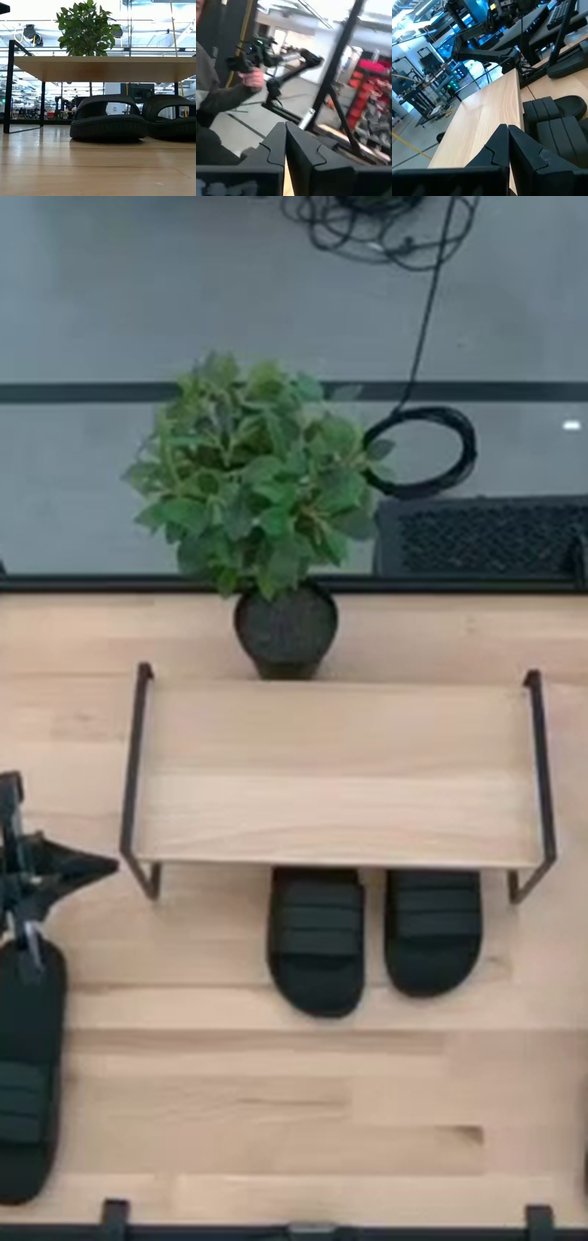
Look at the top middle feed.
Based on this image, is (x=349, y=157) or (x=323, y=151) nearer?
(x=323, y=151)

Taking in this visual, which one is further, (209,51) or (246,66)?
(209,51)

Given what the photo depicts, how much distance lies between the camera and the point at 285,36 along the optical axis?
476.4cm

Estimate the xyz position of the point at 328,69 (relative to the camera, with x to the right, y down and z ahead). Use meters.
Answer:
(0.136, -0.114, 0.738)

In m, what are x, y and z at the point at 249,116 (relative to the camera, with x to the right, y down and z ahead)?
(-0.640, 0.262, 2.449)

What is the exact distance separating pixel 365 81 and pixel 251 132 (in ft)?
5.03

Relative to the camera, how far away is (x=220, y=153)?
703mm

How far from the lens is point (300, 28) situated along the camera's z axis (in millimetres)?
4724

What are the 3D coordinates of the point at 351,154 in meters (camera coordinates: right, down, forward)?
(0.222, 0.222, 0.727)

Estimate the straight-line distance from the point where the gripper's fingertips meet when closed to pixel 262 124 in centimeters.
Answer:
230.3

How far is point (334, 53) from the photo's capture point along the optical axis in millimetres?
723

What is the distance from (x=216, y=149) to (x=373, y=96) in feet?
6.16

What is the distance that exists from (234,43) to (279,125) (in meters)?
2.27

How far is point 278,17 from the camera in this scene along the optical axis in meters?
4.75

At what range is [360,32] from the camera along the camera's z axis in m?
4.47

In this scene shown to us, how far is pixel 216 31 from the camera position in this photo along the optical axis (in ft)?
6.30

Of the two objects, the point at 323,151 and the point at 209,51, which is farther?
the point at 209,51

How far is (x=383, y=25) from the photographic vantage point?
4.00 meters

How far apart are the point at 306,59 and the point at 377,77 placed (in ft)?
5.16

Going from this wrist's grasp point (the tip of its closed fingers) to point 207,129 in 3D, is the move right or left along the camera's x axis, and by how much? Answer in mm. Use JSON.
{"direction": "left", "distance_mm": 411}

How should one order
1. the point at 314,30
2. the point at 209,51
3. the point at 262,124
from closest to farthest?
the point at 209,51
the point at 262,124
the point at 314,30

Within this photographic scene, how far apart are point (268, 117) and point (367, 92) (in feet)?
4.50

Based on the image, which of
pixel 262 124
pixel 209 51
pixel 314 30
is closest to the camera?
pixel 209 51

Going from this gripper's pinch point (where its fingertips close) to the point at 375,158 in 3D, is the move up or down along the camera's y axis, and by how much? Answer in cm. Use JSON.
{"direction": "down", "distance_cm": 21.8}

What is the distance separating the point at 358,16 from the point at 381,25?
3.90 m

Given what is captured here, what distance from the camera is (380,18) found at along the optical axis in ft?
12.78

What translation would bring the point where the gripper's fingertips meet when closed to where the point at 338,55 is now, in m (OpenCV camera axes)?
(0.176, -0.185, 0.611)
